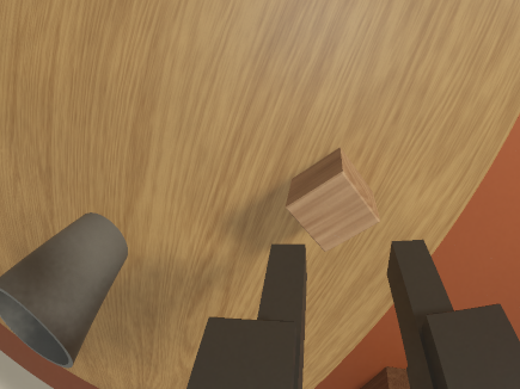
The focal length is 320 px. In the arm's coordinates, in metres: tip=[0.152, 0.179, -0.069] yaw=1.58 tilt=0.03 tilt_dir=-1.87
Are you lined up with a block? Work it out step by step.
Block: at (332, 201)
Spot straight below the gripper: (344, 213)
Error right in the image: about -0.005 m
Error up in the image: about 0.006 m
Image right, in the arm's axes = (cos(yaw), sin(yaw)) = (cos(1.58), sin(1.58)) = (-0.009, 1.000)
Image up, in the arm's axes = (-sin(yaw), cos(yaw)) = (-1.000, -0.009)
Move = error right * image right + error up * image up = -0.005 * (-0.009, 1.000) + 0.006 * (-1.000, -0.009) = (-0.006, -0.005) m
Goal = tip + move = (0.152, 0.179) + (-0.006, -0.005) = (0.146, 0.174) m
Length of the move = sqrt((-0.006)^2 + (-0.005)^2) = 0.008 m
Lined up (within 0.02 m)? 0.008 < 0.02, so yes
